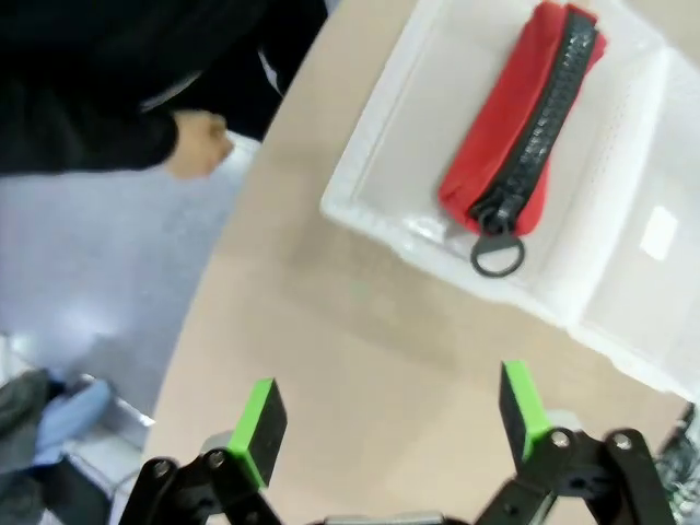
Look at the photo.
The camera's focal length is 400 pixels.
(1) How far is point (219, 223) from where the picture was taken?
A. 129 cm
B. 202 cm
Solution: A
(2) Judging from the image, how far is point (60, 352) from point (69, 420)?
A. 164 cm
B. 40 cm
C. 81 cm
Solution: B
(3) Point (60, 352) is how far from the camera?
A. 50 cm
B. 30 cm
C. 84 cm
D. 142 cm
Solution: D
